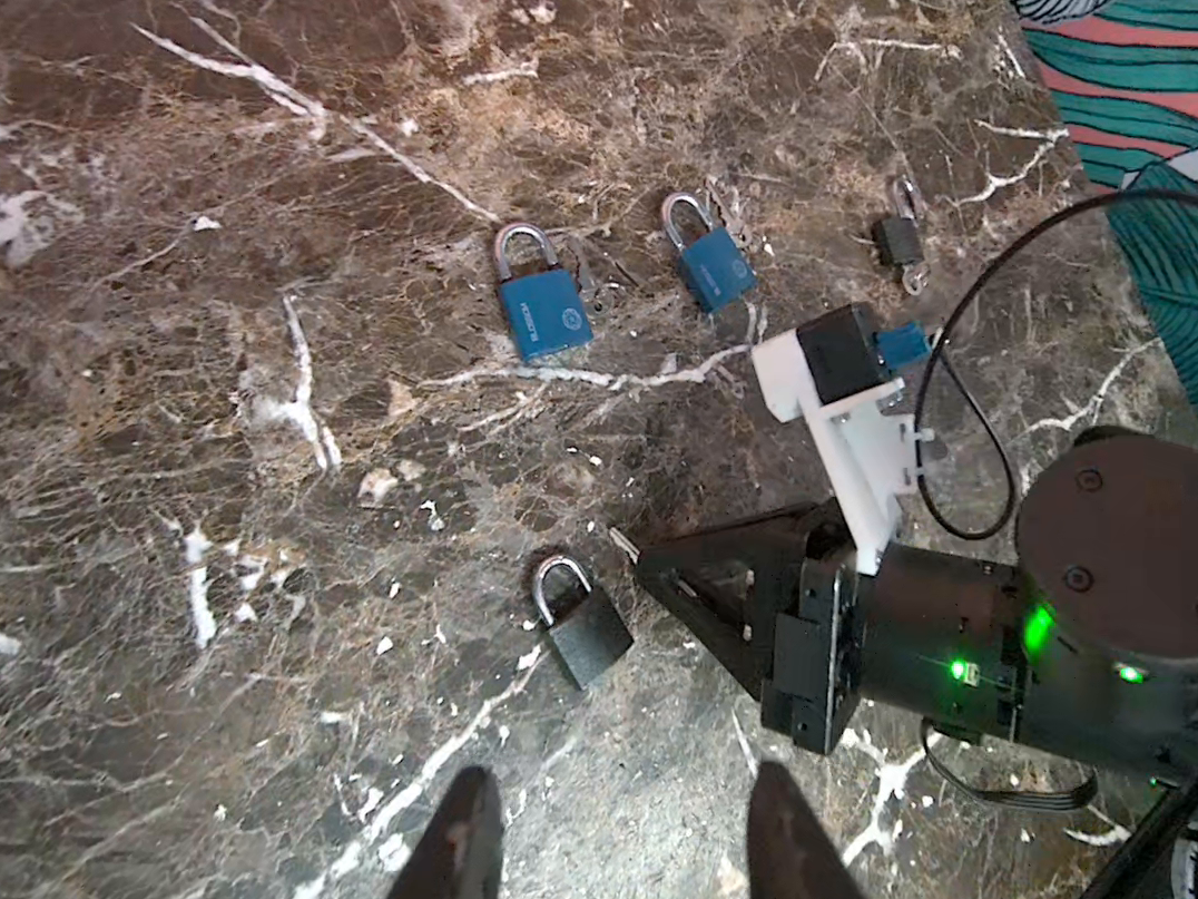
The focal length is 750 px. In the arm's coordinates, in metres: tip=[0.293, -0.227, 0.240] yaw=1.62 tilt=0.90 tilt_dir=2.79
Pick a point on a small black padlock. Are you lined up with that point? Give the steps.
Small black padlock: pixel (895, 241)
Spot straight below the gripper: (355, 716)
Error right in the image ≈ 0.300 m
Error up in the image ≈ 0.252 m
Image right, in the arm's axes = (cos(yaw), sin(yaw)) = (cos(1.62), sin(1.62)) = (-0.049, 0.999)
Image up, in the arm's axes = (-sin(yaw), cos(yaw)) = (-0.999, -0.049)
Move = error right * image right + error up * image up = 0.300 * (-0.049, 0.999) + 0.252 * (-0.999, -0.049) = (-0.266, 0.287) m
Target = tip + move = (0.293, -0.227) + (-0.266, 0.287) = (0.027, 0.060) m
Length of the move = sqrt((-0.266)^2 + 0.287^2) = 0.391 m
Lined up (within 0.02 m)? 0.391 >= 0.02, so no
